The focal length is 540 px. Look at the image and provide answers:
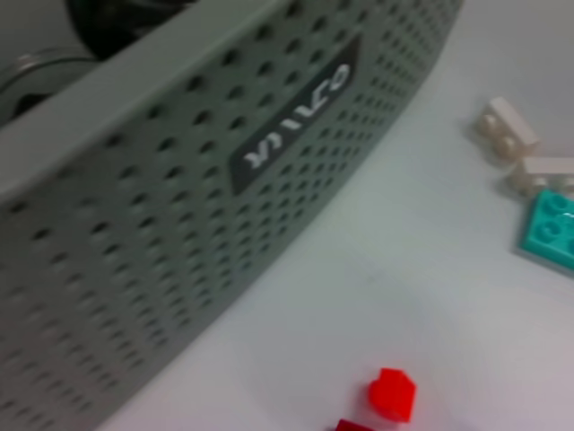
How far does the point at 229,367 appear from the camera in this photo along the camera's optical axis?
22.5 centimetres

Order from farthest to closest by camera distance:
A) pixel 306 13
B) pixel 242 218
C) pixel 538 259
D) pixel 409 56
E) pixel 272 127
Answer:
pixel 538 259 → pixel 409 56 → pixel 242 218 → pixel 272 127 → pixel 306 13

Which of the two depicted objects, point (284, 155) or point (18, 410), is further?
point (284, 155)

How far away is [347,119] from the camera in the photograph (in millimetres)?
195

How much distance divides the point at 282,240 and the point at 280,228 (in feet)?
0.040

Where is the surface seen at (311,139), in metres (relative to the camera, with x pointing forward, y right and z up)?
(0.176, 0.010, 0.026)

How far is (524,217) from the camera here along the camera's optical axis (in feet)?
0.876

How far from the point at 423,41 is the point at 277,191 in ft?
0.333

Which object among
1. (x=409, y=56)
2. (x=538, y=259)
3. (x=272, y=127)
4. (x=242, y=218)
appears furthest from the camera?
(x=538, y=259)

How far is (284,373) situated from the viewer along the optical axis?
225 millimetres

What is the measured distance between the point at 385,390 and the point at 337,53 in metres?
0.128

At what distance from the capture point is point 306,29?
130 millimetres

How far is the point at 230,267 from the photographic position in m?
0.188

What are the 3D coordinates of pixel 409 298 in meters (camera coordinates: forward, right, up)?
(0.243, 0.057, -0.035)

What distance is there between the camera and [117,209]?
0.378ft

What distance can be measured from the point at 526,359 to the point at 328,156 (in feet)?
0.404

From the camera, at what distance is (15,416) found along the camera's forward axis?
0.460 ft

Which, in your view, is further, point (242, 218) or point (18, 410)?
point (242, 218)

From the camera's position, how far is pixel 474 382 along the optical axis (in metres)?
0.227

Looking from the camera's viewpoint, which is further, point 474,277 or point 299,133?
point 474,277

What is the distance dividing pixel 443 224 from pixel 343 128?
0.093 meters

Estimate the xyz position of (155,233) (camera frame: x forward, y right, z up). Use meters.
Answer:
(0.134, -0.031, -0.003)

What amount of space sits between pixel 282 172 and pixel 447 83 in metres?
0.174
